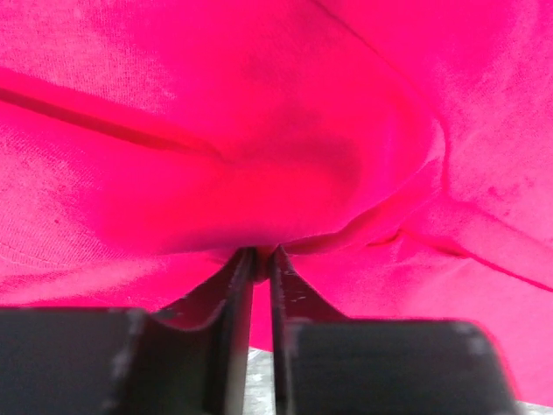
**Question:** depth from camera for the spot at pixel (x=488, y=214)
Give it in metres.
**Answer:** about 0.165 m

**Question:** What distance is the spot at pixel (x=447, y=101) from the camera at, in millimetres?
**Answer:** about 122 mm

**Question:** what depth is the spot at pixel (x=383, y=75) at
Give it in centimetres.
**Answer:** about 11.3 cm

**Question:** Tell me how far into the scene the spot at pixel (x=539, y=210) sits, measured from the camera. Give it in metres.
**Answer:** about 0.171 m

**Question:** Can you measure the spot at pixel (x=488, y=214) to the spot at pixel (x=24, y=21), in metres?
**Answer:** about 0.194 m

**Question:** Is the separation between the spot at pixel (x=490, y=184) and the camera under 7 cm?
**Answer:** nope

